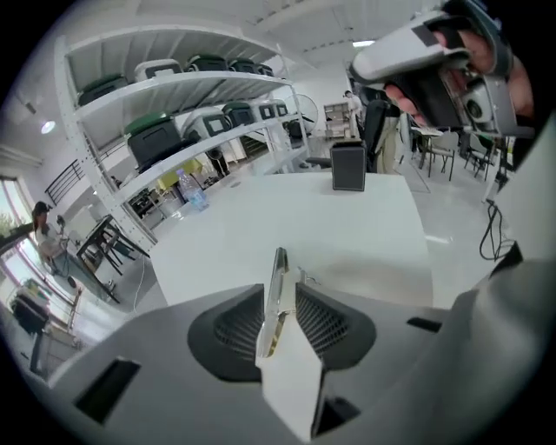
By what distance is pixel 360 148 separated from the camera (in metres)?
0.247

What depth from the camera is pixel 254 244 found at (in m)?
0.286

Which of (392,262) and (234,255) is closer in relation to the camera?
(392,262)

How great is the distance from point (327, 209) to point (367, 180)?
0.604 ft

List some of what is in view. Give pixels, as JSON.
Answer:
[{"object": "thin metal strip", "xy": [278, 273]}, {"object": "thin flat strip", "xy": [277, 291]}]

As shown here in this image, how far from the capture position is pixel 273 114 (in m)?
1.183

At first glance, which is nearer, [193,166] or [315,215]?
[315,215]

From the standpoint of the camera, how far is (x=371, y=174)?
14.45 inches

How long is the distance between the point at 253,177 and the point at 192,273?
1.711ft

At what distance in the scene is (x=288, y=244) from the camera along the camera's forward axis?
259 mm

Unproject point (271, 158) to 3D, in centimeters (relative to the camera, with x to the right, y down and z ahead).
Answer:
(-8.6, -75.7, 147.0)

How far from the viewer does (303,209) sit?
330 mm

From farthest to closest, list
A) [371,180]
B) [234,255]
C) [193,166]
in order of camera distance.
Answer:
[193,166]
[371,180]
[234,255]

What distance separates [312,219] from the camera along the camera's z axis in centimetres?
29.4

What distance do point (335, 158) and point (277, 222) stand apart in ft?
0.714

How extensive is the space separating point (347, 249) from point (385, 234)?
0.082 metres

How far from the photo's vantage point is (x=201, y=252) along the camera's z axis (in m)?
0.319

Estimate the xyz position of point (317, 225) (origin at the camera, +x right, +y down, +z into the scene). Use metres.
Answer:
(0.083, 0.007, 0.274)
